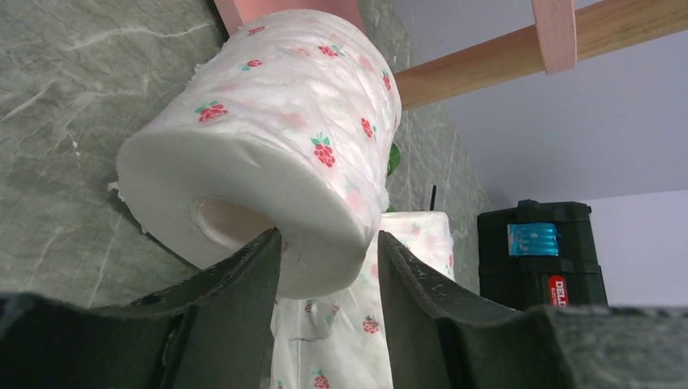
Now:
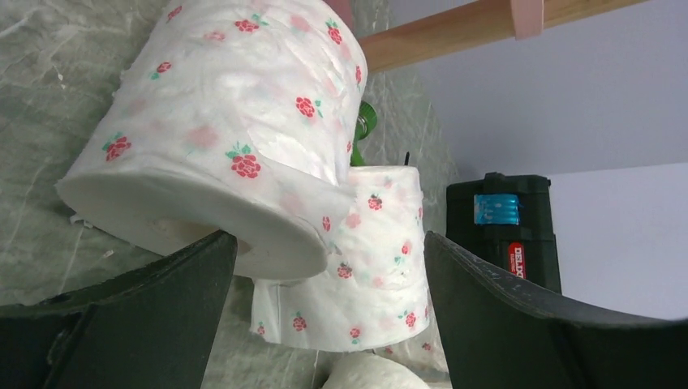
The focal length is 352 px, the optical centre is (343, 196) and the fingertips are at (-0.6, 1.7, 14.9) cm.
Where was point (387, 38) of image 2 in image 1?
[408, 78]
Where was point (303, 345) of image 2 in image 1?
out of view
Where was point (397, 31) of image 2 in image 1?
[418, 70]
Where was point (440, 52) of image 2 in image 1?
[463, 89]
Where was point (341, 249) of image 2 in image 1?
[368, 301]
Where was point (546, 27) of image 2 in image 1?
[580, 60]
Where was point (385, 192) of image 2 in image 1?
[413, 239]
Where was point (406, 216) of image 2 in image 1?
[435, 267]
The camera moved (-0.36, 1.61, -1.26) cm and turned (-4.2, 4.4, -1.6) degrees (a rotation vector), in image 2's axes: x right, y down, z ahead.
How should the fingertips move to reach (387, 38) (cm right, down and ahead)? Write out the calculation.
In image 1: (408, 78)
Lens distortion: small
Corrected for the turn = (408, 78) rotated by (4.2, -4.4, 1.6) degrees = (385, 52)
Parallax in y = 52 − 38 = 14 px
Pixels from centre = 52 − 196 = -144 px
Depth = (focal length × move down − pixels from centre × move ahead) / parallax = (352 × 1.61 − (-144) × (-1.26)) / 14 = (566.72 − 181.44) / 14 = 385.28 / 14 = 27.5 cm
Right of the camera = (x − centre x) × depth / focal length = (387 − 343) × 27.5 / 352 = 3.4 cm
Down from the camera = (y − centre y) × depth / focal length = (38 − 196) × 27.5 / 352 = -12.3 cm
From the fingertips = (right, down, depth) − fingertips = (3.4, -12.3, 27.5) − (-0.6, 1.7, 14.9) = (4.0, -14.0, 12.6) cm
Would closing now pinch that exact spot? no
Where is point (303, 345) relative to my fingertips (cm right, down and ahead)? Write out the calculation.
In image 1: out of view, so can't triangulate
Depth by eye ≈ 21.7 cm
Right of the camera = (x − centre x) × depth / focal length = (303 − 343) × 21.7 / 352 = -2.5 cm
Down from the camera = (y − centre y) × depth / focal length = (345 − 196) × 21.7 / 352 = 9.2 cm
From the fingertips = (right, down, depth) − fingertips = (-2.5, 9.2, 21.7) − (-0.6, 1.7, 14.9) = (-1.9, 7.5, 6.8) cm
Would closing now pinch that exact spot? no
